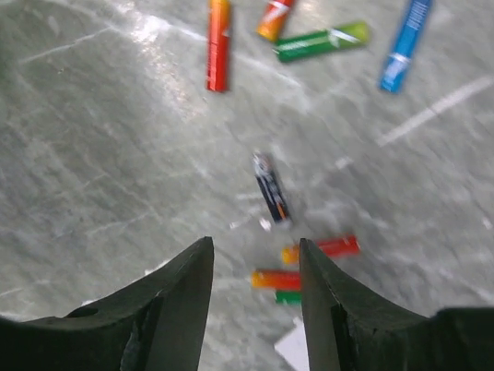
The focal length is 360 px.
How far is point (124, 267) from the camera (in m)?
0.234
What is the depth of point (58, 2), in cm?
18.9
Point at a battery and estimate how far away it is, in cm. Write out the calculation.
Position in the image: (346, 36)
Edge pixels: (275, 51), (368, 31)
Apparent size = sqrt((368 - 275)^2 + (51 - 31)^2) = 95 px
Real size: about 4.4 cm
Depth = focal length * real size / apparent size = 360 * 4.4 / 95 = 16.7 cm
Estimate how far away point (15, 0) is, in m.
0.191
